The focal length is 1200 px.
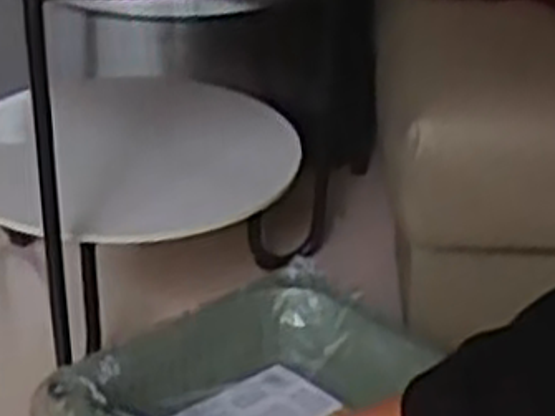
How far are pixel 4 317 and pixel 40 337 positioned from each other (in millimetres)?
53

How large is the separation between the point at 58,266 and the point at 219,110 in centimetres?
34.0

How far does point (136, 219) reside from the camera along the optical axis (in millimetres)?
1227

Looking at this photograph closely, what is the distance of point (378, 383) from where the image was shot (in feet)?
3.638

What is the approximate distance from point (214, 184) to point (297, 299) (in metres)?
0.198

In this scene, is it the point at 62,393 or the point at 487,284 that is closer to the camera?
the point at 62,393

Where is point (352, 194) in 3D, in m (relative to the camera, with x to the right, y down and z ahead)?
(0.104, -0.018, 1.675)

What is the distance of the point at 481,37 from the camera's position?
112.3 centimetres

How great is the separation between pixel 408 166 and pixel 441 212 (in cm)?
5.5

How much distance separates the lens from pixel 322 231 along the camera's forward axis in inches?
61.75

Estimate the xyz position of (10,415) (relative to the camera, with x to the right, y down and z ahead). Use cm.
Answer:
(-33.6, 26.1, 152.7)

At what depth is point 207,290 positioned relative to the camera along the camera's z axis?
56.69 inches

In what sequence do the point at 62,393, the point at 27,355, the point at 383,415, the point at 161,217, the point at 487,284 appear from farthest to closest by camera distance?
the point at 27,355 > the point at 161,217 > the point at 487,284 > the point at 62,393 > the point at 383,415

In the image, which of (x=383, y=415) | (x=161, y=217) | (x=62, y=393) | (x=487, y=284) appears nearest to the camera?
(x=383, y=415)

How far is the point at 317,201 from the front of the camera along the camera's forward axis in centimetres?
151.7

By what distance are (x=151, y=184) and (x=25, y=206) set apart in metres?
0.372

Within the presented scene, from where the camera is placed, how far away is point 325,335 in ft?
3.705

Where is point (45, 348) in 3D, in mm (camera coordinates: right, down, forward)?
(-298, 181, 1556)

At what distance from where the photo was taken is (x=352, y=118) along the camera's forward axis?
167.7 cm

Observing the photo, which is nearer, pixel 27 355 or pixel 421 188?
pixel 421 188

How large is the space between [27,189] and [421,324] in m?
0.654

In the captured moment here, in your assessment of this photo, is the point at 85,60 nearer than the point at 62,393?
No

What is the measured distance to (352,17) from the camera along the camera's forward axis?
1602mm
